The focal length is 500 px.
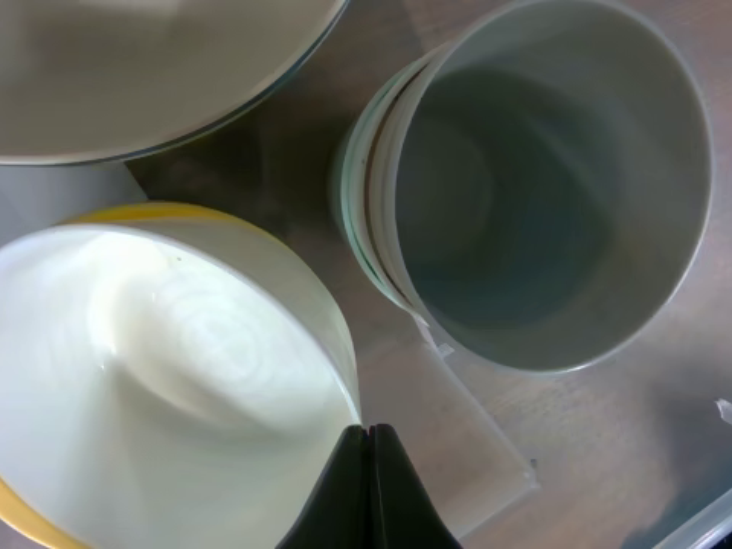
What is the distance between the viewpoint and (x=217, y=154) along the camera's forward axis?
208mm

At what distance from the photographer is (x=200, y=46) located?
0.178m

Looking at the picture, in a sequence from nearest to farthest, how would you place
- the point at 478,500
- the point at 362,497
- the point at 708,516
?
the point at 362,497
the point at 478,500
the point at 708,516

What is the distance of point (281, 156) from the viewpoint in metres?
0.215

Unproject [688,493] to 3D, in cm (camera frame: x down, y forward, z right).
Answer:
(14.5, 32.1, 21.4)

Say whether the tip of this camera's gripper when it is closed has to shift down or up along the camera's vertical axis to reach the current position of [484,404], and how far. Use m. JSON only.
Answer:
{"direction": "down", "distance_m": 0.036}

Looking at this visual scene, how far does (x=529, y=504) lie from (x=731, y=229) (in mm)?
201

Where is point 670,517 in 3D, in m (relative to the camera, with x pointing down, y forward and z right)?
(0.161, 0.320, 0.201)

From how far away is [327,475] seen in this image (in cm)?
7.3

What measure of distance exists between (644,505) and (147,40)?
0.375 meters

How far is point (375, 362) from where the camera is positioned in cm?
24.5

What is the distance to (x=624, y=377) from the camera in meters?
0.287

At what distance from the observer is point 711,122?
10.60 inches

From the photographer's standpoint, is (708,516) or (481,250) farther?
(708,516)

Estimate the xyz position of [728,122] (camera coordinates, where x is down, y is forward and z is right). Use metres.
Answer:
(-0.085, 0.272, 0.203)

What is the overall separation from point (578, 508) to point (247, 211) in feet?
0.858

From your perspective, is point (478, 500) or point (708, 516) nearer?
point (478, 500)

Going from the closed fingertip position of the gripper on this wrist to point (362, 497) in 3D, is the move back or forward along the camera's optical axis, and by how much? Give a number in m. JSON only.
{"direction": "back", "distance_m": 0.028}

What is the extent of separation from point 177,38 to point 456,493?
0.257m

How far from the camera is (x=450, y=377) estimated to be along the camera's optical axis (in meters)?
0.257

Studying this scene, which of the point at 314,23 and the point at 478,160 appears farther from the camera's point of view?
the point at 478,160

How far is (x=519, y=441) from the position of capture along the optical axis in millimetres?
276

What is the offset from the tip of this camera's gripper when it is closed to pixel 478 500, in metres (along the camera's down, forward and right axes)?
(0.094, 0.182, 0.063)

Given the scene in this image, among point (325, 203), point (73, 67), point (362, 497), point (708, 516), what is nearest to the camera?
point (362, 497)

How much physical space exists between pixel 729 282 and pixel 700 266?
27 mm

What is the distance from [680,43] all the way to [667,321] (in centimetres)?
15.3

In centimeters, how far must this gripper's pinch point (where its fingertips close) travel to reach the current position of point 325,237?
14.2
